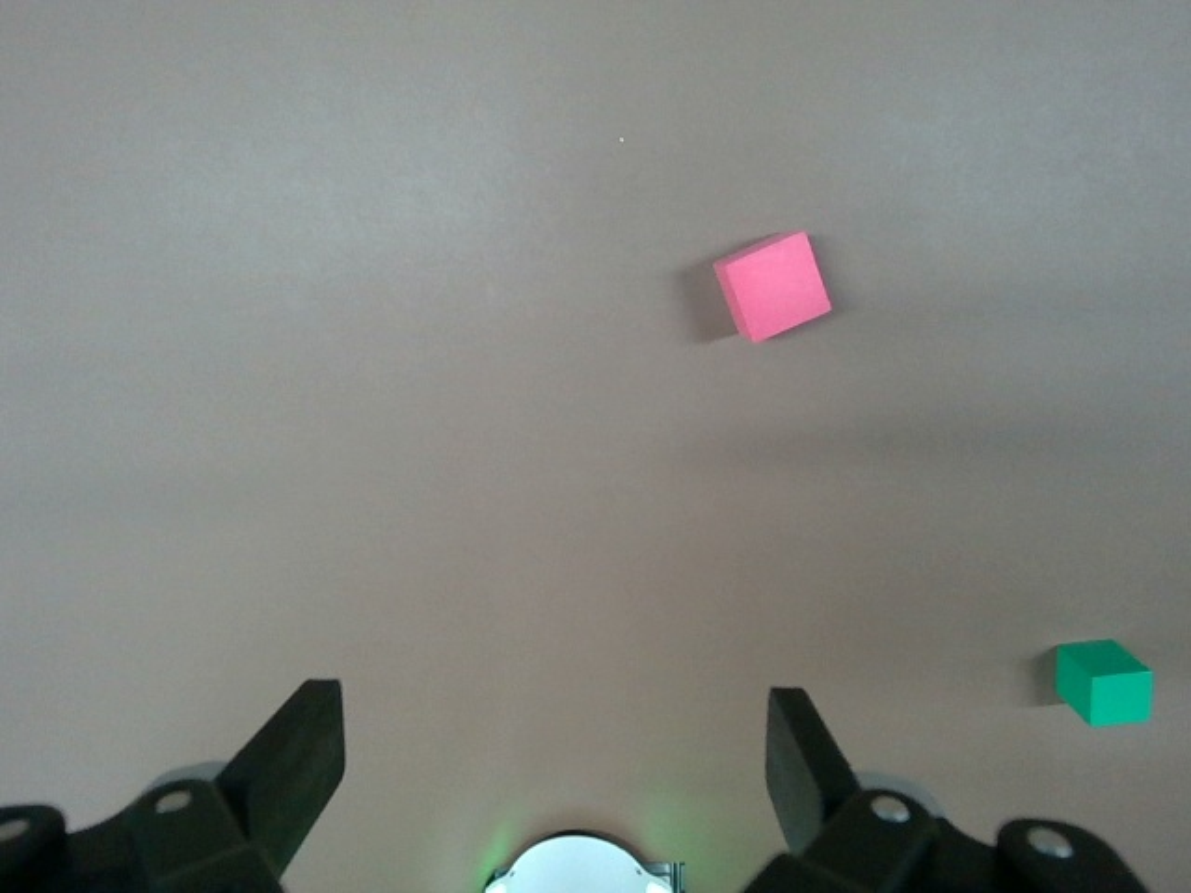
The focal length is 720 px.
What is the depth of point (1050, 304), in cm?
55.8
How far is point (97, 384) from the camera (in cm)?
59.3
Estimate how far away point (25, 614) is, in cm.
65.4
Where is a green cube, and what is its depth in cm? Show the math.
Location: (1102, 679)
Edges: (1100, 640), (1108, 723)
Apparent size = √((1108 - 1100)² + (723 - 640)²) = 83 px
Real size ≈ 7.0 cm
Distance = focal length × real size / apparent size = 720 × 7.0 / 83 = 60.7 cm
